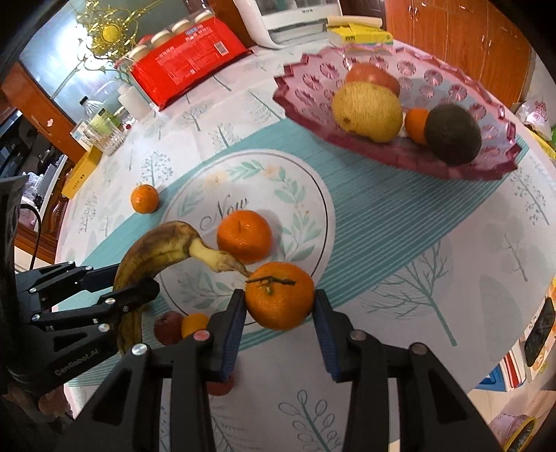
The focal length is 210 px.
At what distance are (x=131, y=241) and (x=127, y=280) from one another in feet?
0.478

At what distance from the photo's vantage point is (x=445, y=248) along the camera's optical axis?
0.471 ft

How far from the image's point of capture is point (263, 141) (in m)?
0.245

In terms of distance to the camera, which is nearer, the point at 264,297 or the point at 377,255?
the point at 264,297

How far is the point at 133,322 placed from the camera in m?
0.134

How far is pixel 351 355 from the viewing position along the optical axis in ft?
0.229

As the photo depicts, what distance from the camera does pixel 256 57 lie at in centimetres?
40.2

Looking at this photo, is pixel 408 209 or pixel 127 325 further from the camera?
pixel 408 209

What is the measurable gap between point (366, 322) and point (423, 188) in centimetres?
13.9

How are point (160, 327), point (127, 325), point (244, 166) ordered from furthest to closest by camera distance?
point (244, 166) > point (160, 327) > point (127, 325)

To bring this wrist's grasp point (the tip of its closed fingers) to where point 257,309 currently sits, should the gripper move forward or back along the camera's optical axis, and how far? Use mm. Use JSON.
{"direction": "back", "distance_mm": 24}

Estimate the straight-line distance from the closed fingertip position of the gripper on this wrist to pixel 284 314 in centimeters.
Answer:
2.7

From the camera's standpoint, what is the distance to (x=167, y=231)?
5.32 inches

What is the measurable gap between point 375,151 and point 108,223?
403mm

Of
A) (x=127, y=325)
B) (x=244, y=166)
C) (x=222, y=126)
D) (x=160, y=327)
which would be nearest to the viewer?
(x=127, y=325)

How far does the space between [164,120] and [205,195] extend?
0.313 meters

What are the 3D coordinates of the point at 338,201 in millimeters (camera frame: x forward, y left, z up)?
(188, -55, 35)

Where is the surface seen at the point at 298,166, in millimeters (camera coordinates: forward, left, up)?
(216, -21, 77)

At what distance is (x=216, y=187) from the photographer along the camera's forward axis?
0.236 meters

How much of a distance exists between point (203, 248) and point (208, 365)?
81 mm

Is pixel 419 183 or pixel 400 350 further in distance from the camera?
pixel 419 183

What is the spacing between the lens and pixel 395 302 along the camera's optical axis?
14.2 cm

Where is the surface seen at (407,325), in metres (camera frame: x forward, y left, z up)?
(0.132, -0.099, -0.067)

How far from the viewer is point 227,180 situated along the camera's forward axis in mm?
235

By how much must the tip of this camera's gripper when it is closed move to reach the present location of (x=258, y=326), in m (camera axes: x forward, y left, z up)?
(0.035, 0.017, -0.035)

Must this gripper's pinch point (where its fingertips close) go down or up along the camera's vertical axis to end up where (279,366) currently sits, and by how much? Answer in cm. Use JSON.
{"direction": "down", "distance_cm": 6.4}

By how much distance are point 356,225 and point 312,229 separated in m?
0.039
